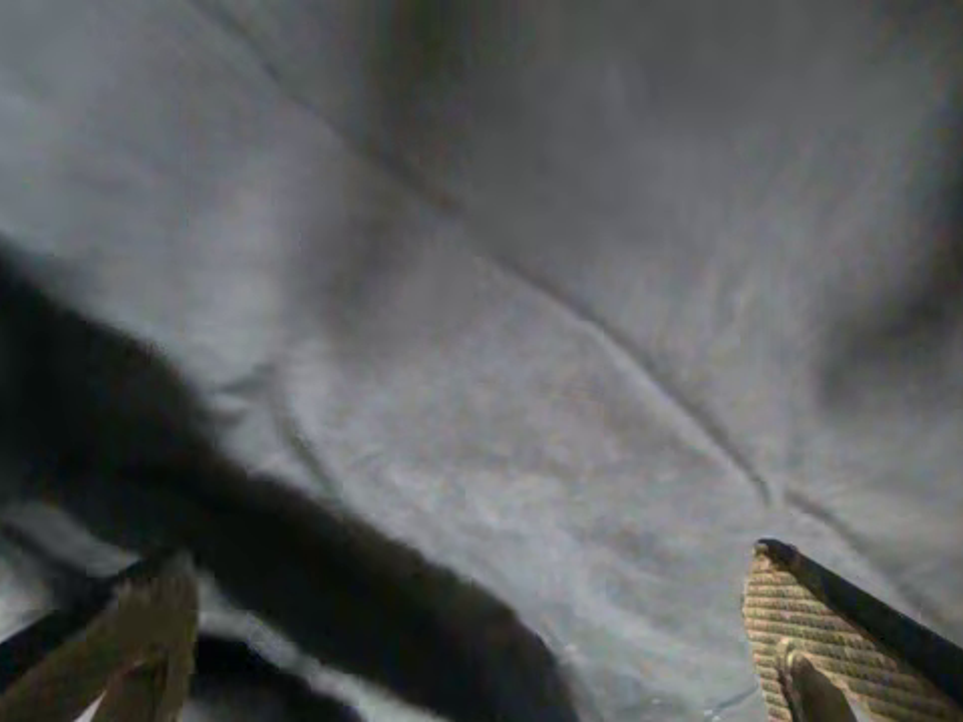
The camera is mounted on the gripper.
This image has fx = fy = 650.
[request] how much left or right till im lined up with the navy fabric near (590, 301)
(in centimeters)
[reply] My estimate is 2.2cm to the right.
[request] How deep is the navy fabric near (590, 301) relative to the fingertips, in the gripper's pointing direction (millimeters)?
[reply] 38mm or so.
